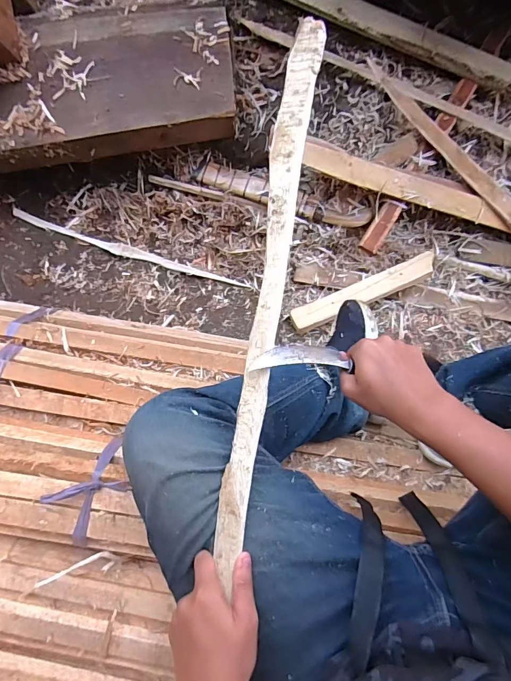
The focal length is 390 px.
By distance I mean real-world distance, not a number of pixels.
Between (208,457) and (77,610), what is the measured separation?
0.347 meters

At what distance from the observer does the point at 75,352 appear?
0.740 metres

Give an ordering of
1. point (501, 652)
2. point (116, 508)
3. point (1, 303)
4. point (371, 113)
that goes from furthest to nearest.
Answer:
point (371, 113) → point (1, 303) → point (116, 508) → point (501, 652)

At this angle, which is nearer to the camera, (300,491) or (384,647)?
(384,647)

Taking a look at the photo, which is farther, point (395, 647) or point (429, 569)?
point (429, 569)

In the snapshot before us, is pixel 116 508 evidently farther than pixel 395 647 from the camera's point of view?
Yes

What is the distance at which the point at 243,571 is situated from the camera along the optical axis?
1.233 feet

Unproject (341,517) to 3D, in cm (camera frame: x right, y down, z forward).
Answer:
(9.6, 19.8, 43.0)

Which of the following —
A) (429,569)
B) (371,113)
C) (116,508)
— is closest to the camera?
(429,569)

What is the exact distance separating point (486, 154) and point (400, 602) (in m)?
1.036

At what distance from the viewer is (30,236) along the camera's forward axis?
1.019m

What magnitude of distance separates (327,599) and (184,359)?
1.560ft

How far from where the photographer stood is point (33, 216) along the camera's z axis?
1.045 meters

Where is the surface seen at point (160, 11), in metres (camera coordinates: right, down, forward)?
(-0.215, -0.746, 0.876)

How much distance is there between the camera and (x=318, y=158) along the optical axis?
87.5cm

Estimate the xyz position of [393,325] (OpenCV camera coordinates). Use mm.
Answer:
(359, -38, 1006)

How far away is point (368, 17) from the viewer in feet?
2.961

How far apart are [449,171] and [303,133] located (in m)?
0.678

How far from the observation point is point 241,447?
40.0 cm

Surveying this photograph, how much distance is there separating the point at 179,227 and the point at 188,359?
46.7 cm

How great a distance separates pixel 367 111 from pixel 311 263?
0.399 meters

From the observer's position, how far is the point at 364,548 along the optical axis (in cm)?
40.4

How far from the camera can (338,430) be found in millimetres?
632
